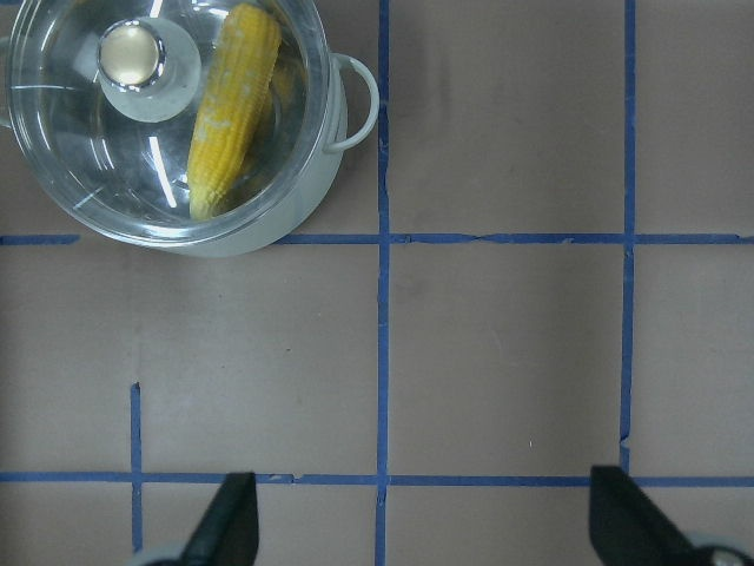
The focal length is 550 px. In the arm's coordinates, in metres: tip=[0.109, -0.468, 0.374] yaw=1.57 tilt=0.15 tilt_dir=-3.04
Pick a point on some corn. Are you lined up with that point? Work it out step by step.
Corn: at (237, 106)
Where the gripper would land: (400, 355)
Offset right in the image ≈ -0.126 m
Offset up in the image ≈ 0.210 m
Image right, in the arm's axes = (cos(yaw), sin(yaw)) = (cos(1.57), sin(1.57)) = (0.001, 1.000)
Image up, in the arm's axes = (-sin(yaw), cos(yaw)) = (-1.000, 0.001)
Move = offset right * image right + offset up * image up = -0.126 * (0.001, 1.000) + 0.210 * (-1.000, 0.001) = (-0.210, -0.126) m
New position = tip + move = (0.109, -0.468) + (-0.210, -0.126) = (-0.101, -0.594) m
Length of the move = sqrt((-0.210)^2 + (-0.126)^2) = 0.245 m
Lined up (within 0.02 m)? 0.245 >= 0.02, so no
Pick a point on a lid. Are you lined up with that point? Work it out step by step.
Lid: at (72, 165)
Where the gripper would land: (400, 355)
Offset right in the image ≈ -0.251 m
Offset up in the image ≈ 0.163 m
Image right, in the arm's axes = (cos(yaw), sin(yaw)) = (cos(1.57), sin(1.57)) = (0.001, 1.000)
Image up, in the arm's axes = (-sin(yaw), cos(yaw)) = (-1.000, 0.001)
Move = offset right * image right + offset up * image up = -0.251 * (0.001, 1.000) + 0.163 * (-1.000, 0.001) = (-0.163, -0.251) m
New position = tip + move = (0.109, -0.468) + (-0.163, -0.251) = (-0.054, -0.719) m
Length of the move = sqrt((-0.163)^2 + (-0.251)^2) = 0.299 m
Lined up (within 0.02 m)? 0.299 >= 0.02, so no
